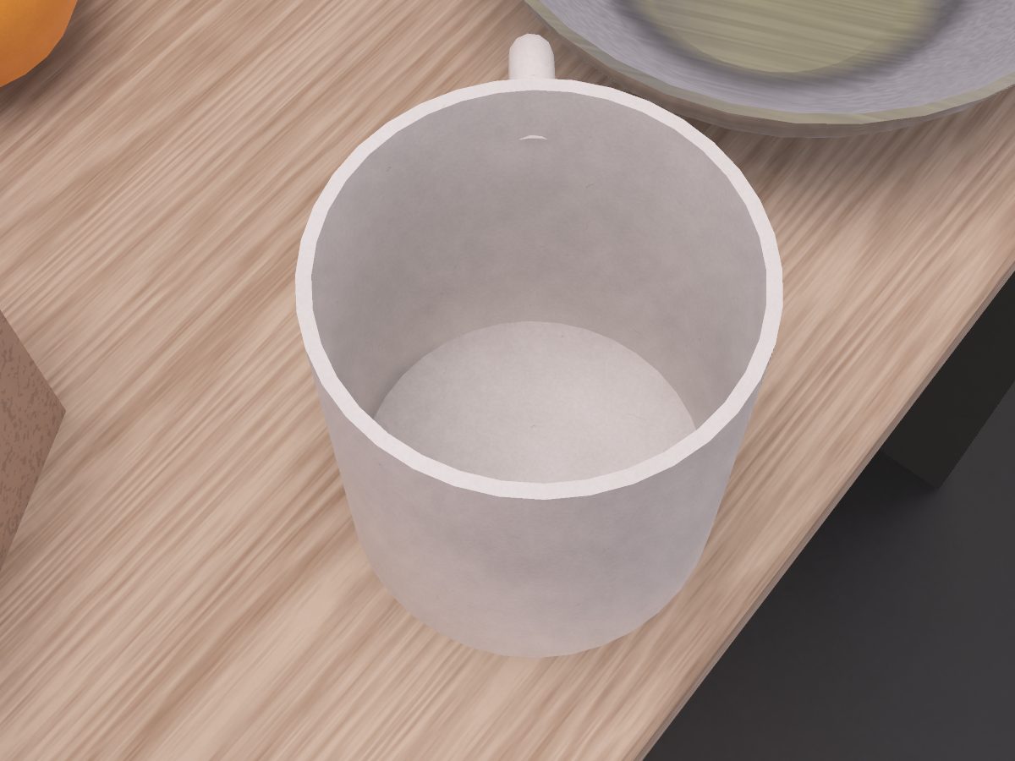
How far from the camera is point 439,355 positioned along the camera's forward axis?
367mm

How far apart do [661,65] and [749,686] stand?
937 millimetres

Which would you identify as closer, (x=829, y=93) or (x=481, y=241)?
(x=481, y=241)

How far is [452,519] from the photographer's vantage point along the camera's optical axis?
26.4cm

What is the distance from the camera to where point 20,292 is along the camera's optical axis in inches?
14.98

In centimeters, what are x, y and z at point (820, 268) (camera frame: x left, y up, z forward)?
(-8.3, 3.0, 38.3)

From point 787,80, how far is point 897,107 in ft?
0.12

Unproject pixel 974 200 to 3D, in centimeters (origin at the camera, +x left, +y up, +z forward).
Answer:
(-12.7, 4.9, 39.2)

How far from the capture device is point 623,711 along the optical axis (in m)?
0.33

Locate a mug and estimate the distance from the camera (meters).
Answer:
[537,353], 0.367 meters

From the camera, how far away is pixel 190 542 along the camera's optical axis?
1.144ft

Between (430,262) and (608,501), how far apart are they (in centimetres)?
9.9

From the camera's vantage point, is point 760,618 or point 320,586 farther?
point 760,618

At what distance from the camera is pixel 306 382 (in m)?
0.37

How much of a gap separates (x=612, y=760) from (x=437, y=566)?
0.07 metres

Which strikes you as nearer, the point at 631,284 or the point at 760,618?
the point at 631,284

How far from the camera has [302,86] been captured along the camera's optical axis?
41.0 cm

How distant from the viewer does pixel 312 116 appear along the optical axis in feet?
1.33
